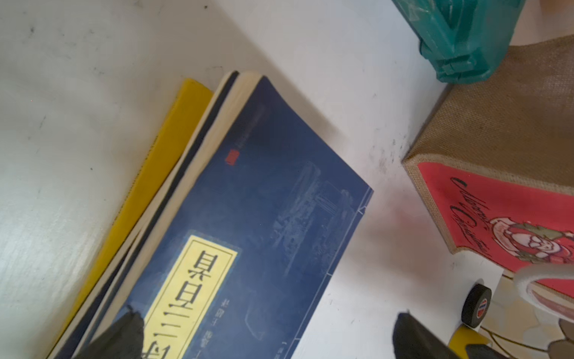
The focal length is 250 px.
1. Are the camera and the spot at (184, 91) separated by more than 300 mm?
No.
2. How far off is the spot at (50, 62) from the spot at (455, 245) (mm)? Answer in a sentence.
The distance separating the spot at (455, 245) and the spot at (50, 62) is roughly 535 mm.
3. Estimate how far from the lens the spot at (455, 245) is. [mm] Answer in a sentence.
The spot at (455, 245) is at a depth of 440 mm.
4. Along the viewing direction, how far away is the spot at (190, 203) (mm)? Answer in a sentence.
The image puts the spot at (190, 203) at a depth of 115 mm.
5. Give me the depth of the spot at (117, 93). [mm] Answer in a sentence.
Seen from the camera, the spot at (117, 93) lies at a depth of 139 mm.
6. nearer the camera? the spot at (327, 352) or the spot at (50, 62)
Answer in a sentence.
In this photo, of the spot at (327, 352) and the spot at (50, 62), the one closer to the camera is the spot at (50, 62).
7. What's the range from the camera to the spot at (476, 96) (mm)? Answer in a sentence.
The distance from the camera to the spot at (476, 96) comes out to 311 mm.
